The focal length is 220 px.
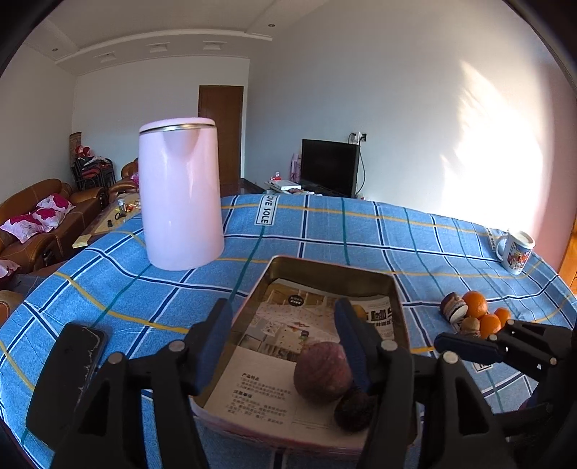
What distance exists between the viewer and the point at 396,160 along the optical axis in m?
1.339

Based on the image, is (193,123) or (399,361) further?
(193,123)

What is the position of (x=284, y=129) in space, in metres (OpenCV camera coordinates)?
(0.027, -1.564, 2.642)

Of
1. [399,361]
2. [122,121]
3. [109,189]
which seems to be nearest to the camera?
[399,361]

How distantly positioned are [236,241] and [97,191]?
10.834ft

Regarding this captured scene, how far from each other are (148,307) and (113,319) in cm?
5.0

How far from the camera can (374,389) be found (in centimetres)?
6.1

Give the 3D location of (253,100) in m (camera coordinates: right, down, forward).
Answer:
(-0.523, -2.677, 3.369)

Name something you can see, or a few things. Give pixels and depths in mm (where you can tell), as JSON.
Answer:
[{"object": "white printed mug", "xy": [516, 251]}, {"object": "tall pink kettle", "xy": [179, 195], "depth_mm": 264}, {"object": "black phone", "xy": [65, 375]}, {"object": "large purple fruit", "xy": [322, 372], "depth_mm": 129}, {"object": "pink metal tin", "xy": [326, 269], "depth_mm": 259}, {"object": "darker purple fruit", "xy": [355, 411], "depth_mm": 115}]

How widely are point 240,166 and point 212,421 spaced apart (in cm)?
457.0

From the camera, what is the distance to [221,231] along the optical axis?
0.359 metres

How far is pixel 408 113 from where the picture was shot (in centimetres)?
112.1

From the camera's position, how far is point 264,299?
0.840 ft

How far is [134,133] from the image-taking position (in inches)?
112.57

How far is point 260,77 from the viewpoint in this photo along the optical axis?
9.729ft

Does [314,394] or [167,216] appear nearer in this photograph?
[314,394]

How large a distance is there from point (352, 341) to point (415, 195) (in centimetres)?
151.8

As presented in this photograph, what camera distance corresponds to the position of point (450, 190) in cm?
102.1
